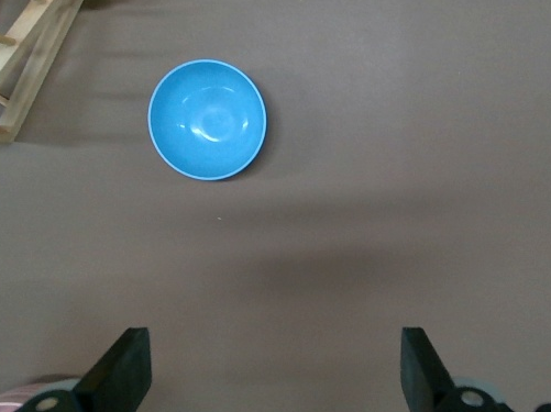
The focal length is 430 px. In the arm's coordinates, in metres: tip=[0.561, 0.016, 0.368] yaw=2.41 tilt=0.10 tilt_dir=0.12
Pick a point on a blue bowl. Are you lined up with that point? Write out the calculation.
Blue bowl: at (206, 108)
Spot straight below the gripper: (315, 177)
Offset right in the picture ~ -0.130 m
Offset up in the picture ~ 0.089 m
Picture right, in the arm's axes = (cos(yaw), sin(yaw)) = (cos(2.41), sin(2.41)) = (-0.744, 0.668)
Picture up, in the arm's axes = (-sin(yaw), cos(yaw)) = (-0.668, -0.744)
Move = offset right * picture right + offset up * picture up = -0.130 * (-0.744, 0.668) + 0.089 * (-0.668, -0.744) = (0.037, -0.153) m
Goal = tip + move = (0.561, 0.016) + (0.037, -0.153) = (0.598, -0.137) m
Distance to move = sqrt(0.037**2 + (-0.153)**2) = 0.157 m
Lined up (within 0.02 m)? 0.157 >= 0.02, so no
